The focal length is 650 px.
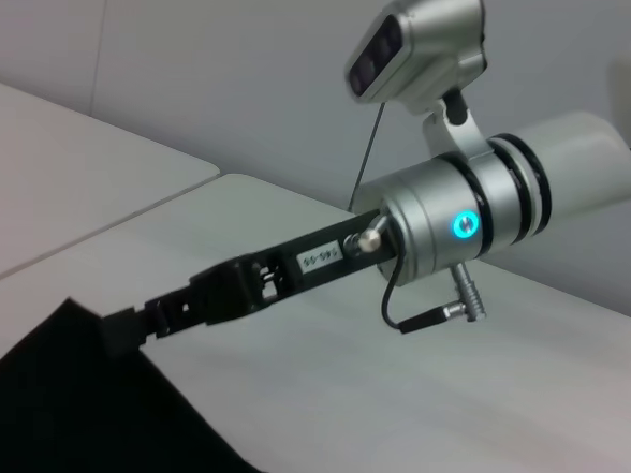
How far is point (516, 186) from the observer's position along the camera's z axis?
32.1cm

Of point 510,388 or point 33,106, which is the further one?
point 33,106

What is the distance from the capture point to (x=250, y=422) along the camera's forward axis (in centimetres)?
39.8

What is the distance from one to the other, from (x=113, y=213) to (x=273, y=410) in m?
0.286

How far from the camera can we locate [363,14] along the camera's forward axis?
2.466 feet

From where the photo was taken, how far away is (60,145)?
0.736 metres

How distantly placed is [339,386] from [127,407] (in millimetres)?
154

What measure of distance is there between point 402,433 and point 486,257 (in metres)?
0.411

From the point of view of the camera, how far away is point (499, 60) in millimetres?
733

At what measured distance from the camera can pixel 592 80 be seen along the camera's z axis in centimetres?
71.8

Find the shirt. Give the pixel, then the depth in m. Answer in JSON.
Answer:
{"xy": [83, 412], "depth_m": 0.355}

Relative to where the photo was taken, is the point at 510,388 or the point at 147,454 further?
the point at 510,388

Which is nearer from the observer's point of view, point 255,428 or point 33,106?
point 255,428

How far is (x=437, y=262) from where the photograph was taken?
1.046 ft

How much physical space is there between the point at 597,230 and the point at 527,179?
1.611 feet

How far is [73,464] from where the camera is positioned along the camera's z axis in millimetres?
325

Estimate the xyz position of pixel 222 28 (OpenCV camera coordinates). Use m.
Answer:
(-0.113, -0.253, 0.796)

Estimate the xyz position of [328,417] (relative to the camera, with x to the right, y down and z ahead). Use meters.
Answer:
(0.009, 0.118, 0.424)
